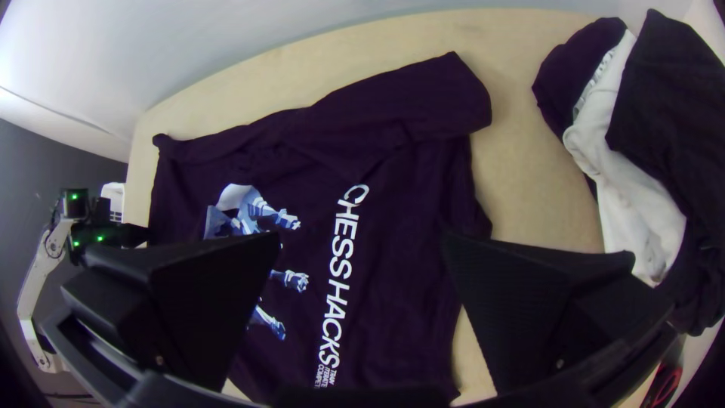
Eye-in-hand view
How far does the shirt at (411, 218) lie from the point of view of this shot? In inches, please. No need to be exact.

10 in

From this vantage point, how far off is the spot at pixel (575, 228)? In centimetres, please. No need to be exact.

19 cm

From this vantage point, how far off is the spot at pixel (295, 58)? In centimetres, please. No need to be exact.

36 cm

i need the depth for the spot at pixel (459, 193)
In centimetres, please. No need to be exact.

24 cm

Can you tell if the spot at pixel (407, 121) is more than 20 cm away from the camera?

Yep

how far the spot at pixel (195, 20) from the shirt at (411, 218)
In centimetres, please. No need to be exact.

46 cm

